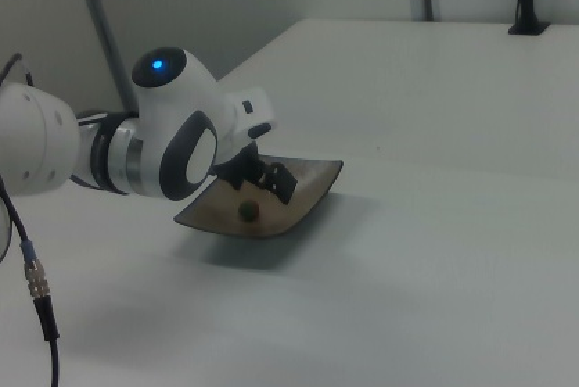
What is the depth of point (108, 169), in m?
1.014
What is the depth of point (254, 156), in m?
1.182
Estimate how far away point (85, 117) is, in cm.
104.4
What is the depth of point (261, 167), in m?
1.203
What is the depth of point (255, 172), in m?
1.198
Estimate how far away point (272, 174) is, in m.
1.189
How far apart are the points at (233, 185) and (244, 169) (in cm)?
12.8
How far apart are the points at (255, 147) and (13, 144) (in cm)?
47.4
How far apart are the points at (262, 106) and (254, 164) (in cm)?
9.9
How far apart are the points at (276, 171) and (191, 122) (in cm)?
20.5
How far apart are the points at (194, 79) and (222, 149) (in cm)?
12.6
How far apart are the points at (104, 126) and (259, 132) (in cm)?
20.5
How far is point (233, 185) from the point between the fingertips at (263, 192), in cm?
4.8
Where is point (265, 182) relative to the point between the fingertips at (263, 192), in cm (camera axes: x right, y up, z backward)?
1.0, 1.3, 7.2
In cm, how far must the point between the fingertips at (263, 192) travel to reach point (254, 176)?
9.1
